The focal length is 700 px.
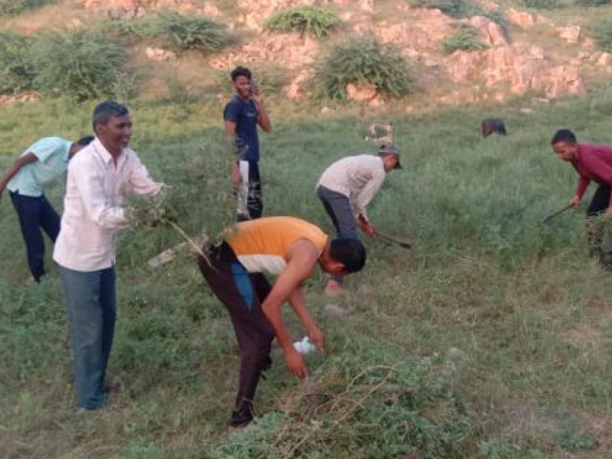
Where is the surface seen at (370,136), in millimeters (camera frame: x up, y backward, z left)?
(1486, -11165, -1035)

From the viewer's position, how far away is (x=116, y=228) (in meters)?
3.36

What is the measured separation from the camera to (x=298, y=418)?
3.15 m

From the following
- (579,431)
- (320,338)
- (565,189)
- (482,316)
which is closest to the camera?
(579,431)

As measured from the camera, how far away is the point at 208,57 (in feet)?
49.0

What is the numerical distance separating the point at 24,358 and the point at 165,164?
1.43m

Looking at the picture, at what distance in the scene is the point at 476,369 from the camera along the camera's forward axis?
12.4 ft

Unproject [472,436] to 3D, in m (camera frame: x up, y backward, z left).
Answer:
(-0.94, -3.11, -0.75)

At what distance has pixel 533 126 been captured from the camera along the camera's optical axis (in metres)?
11.1

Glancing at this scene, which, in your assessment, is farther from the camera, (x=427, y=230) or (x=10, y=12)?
(x=10, y=12)

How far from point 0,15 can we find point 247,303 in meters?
15.9

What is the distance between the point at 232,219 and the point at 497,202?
2.92 meters

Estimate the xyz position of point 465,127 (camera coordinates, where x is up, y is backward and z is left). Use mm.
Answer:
(1686, -11384, -2638)

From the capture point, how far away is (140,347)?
408 cm

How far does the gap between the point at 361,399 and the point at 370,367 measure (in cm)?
18

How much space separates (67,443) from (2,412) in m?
0.49

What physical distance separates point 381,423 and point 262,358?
66cm

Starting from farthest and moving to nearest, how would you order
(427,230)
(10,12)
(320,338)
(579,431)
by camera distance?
(10,12), (427,230), (320,338), (579,431)

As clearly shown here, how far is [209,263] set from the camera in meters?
3.26

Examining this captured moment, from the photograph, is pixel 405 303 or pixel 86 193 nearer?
pixel 86 193

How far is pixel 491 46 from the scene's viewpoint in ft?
48.8

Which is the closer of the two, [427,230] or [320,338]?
[320,338]

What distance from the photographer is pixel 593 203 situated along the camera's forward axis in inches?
205
